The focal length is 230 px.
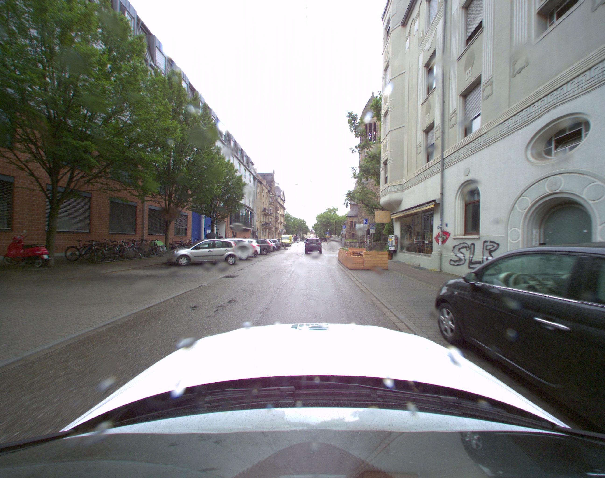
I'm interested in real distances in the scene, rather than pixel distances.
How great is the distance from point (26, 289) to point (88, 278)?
1962 mm

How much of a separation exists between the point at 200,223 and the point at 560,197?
1234 inches

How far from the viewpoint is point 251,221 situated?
159ft

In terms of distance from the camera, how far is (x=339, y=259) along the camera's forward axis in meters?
15.8

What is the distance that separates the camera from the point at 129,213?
17473mm

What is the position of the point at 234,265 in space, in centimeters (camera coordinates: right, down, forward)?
(-420, 162, 1321)

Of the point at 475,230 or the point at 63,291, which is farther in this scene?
the point at 475,230

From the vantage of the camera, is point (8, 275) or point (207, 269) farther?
point (207, 269)

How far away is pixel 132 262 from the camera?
1175 centimetres

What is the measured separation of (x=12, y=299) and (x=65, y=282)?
1963 mm

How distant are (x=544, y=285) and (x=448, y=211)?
320 inches

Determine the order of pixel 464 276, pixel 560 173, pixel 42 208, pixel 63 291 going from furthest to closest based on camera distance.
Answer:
pixel 42 208, pixel 63 291, pixel 560 173, pixel 464 276

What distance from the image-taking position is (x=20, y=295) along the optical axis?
5.56m

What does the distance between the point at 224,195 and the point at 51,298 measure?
17.9 metres

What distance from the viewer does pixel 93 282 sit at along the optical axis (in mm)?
7151

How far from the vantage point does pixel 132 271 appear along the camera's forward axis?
9847 mm

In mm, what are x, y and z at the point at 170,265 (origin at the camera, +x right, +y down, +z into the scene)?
(-7209, 1477, 11994)

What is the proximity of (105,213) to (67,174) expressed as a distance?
280 inches

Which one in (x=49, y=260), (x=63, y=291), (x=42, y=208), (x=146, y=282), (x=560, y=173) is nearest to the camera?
(x=560, y=173)

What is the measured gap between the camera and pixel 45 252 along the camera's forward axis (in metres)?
8.59

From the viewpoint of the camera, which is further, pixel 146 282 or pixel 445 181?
pixel 445 181

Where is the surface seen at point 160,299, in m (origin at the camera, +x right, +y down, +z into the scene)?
(-3.86, 1.60, 5.98)

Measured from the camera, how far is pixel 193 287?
7.40m
